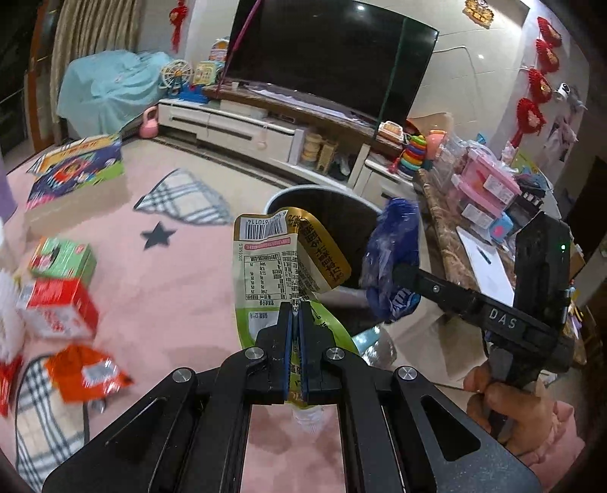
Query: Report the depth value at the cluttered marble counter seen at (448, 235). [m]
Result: 0.477 m
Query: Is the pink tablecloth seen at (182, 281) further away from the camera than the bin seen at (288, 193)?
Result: No
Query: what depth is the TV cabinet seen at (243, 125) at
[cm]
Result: 123.1 cm
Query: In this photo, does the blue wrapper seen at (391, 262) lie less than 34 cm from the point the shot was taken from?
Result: Yes
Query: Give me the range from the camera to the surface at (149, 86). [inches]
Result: 45.9 in
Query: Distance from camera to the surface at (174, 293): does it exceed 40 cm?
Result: No
